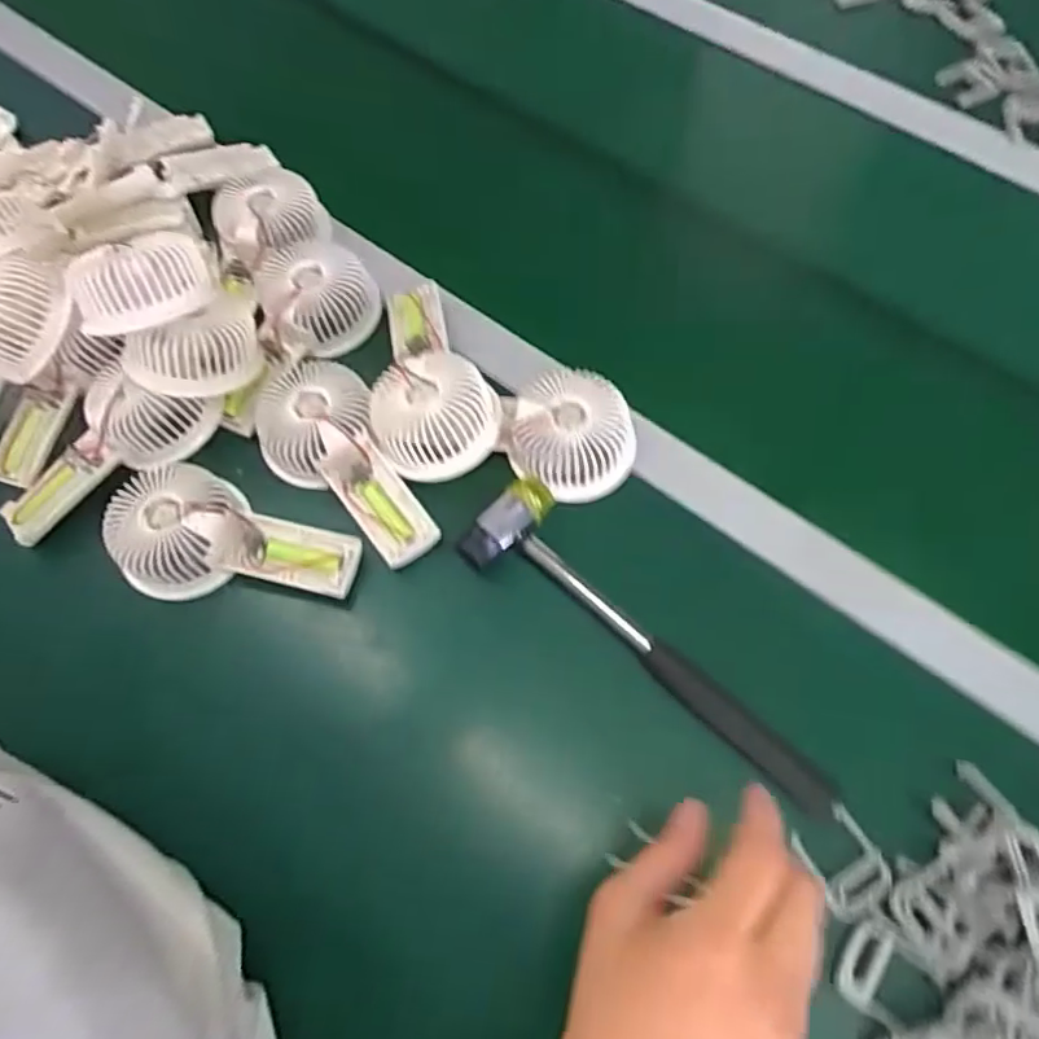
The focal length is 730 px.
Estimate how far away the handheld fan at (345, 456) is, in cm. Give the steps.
Edge pixels: (293, 363), (399, 569)
Real size: about 15.6 cm
Size in pixels = sqrt((399 - 293)^2 + (569 - 363)^2) = 232 px
Depth = focal length * real size / size in pixels = 730 * 15.6 / 232 = 49.1 cm
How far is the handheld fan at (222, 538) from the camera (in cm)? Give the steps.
Edge pixels: (102, 541), (360, 541)
Real size: about 17.0 cm
Size in pixels = 360 - 102 = 258 px
Depth = focal length * real size / size in pixels = 730 * 17.0 / 258 = 48.1 cm
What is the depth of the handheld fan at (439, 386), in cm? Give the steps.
Edge pixels: (432, 282), (432, 483)
Real size: about 14.1 cm
Size in pixels = 483 - 282 = 201 px
Depth = focal length * real size / size in pixels = 730 * 14.1 / 201 = 51.2 cm
